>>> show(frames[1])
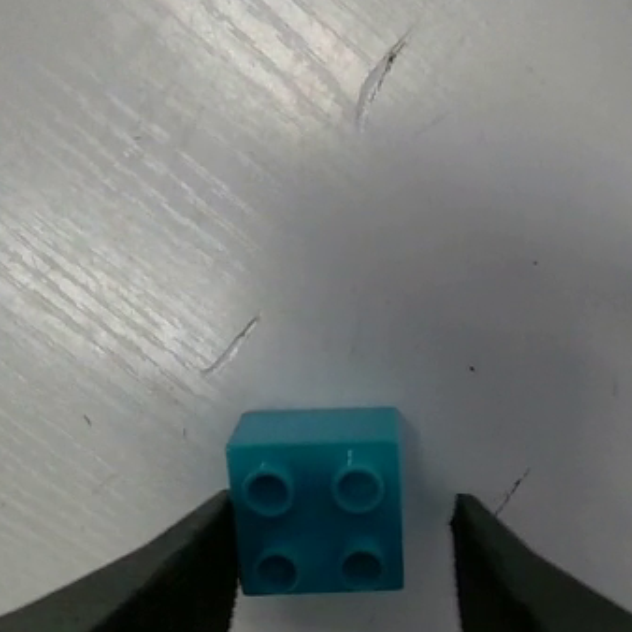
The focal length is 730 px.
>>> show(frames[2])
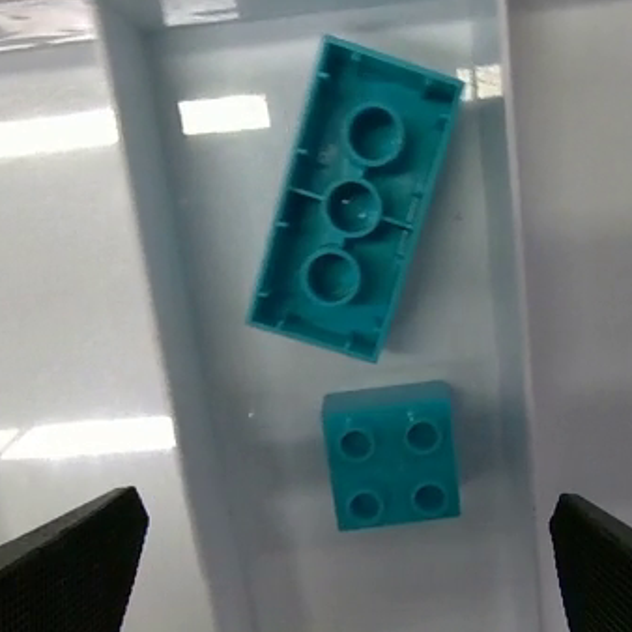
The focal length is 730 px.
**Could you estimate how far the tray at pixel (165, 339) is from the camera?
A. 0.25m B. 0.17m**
B.

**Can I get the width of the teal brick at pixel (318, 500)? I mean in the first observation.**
0.03m

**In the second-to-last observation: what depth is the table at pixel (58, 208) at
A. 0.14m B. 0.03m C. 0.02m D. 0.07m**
A.

